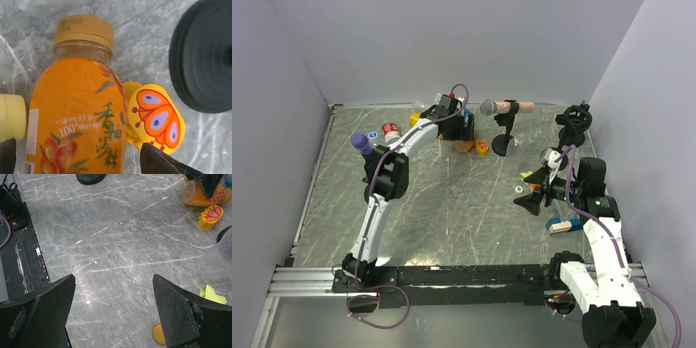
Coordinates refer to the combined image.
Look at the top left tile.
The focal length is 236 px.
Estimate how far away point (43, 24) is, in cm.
16.9
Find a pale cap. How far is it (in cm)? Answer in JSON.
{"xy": [11, 117], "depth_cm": 14.0}
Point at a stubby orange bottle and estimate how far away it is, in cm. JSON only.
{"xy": [77, 141], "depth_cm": 12.3}
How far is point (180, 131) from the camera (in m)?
0.190
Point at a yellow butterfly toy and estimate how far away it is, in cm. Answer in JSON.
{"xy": [154, 117], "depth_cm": 17.9}
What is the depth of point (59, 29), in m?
0.147
